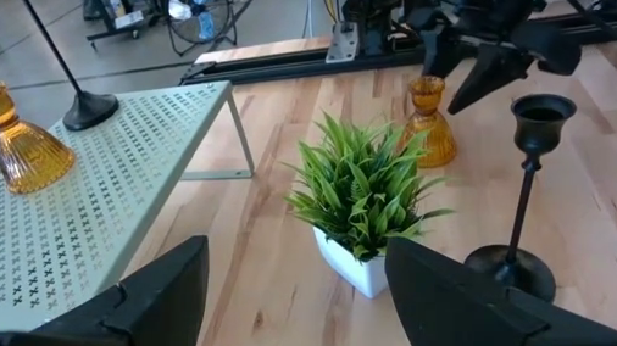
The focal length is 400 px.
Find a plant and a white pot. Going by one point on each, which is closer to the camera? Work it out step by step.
Plant: at (361, 179), depth ~ 27.5 cm
White pot: at (363, 273), depth ~ 31.7 cm
Depths: 27.5 < 31.7
Answer: plant
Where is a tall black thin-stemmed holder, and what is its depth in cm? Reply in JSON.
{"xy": [543, 112], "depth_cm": 23.7}
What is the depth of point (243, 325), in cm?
36.6
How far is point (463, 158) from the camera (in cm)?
45.6
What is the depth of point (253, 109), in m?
0.666
